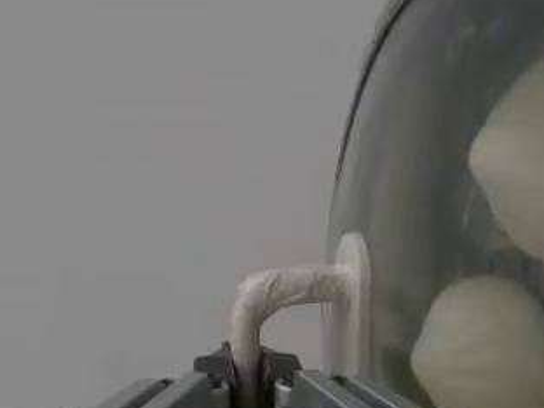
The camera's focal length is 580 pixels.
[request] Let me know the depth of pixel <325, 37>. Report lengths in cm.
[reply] I'd say 54.1 cm.
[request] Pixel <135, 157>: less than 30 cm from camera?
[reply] no
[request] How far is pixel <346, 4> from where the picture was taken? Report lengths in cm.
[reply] It's 54.8 cm away.
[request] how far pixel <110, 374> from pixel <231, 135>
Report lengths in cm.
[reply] Straight line: 23.2 cm.
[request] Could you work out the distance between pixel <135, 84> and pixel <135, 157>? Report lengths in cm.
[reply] That's roughly 6.6 cm.
